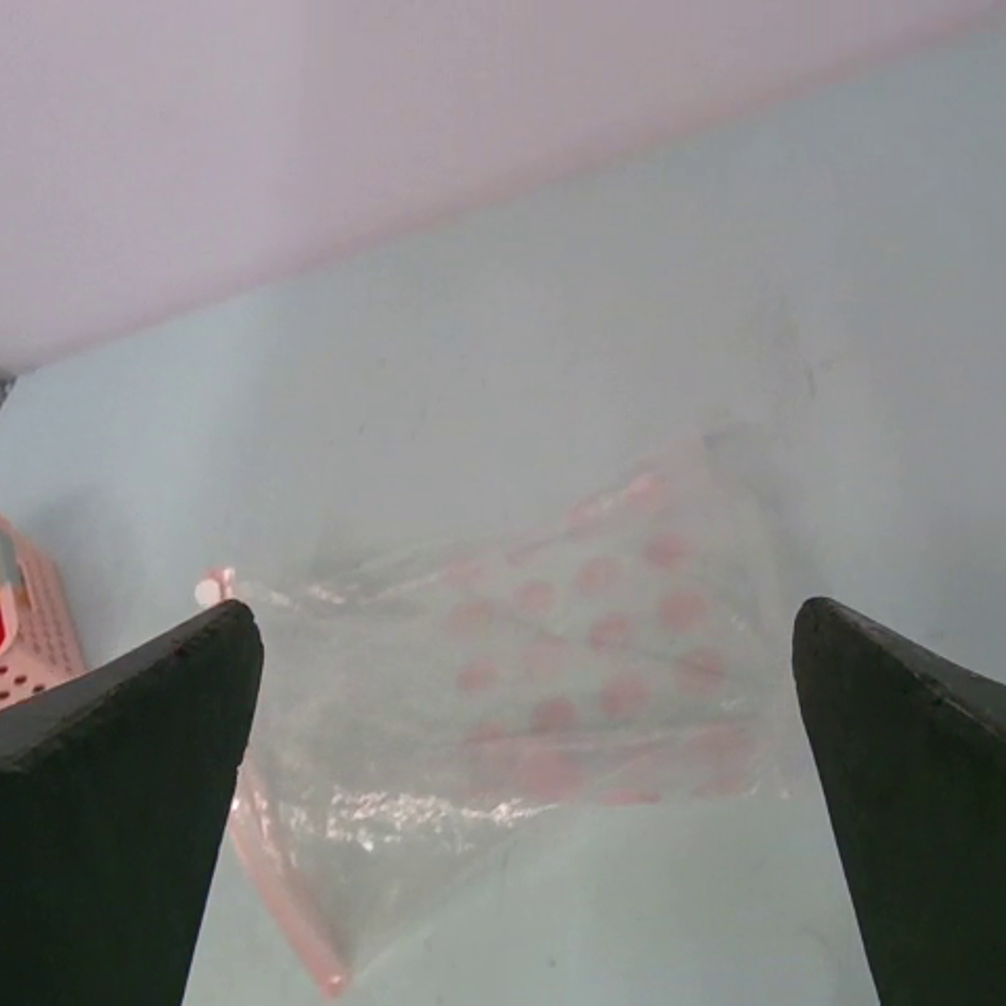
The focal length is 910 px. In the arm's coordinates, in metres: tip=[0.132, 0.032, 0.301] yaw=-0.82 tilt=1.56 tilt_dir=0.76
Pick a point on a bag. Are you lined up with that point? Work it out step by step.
Bag: at (531, 692)
Where the gripper would land if lowered vertically: (832, 972)
Error right in the image: about -0.131 m
Error up in the image: about 0.151 m
Image right, in the arm's axes = (cos(yaw), sin(yaw)) = (cos(-0.82), sin(-0.82)) = (0.682, -0.731)
Image up, in the arm's axes = (-sin(yaw), cos(yaw)) = (0.731, 0.682)
Move = error right * image right + error up * image up = -0.131 * (0.682, -0.731) + 0.151 * (0.731, 0.682) = (0.021, 0.199) m
New position = tip + move = (0.132, 0.032) + (0.021, 0.199) = (0.153, 0.231) m
Distance to move = sqrt(0.021^2 + 0.199^2) = 0.200 m
Lined up (within 0.02 m)? 0.200 >= 0.02, so no
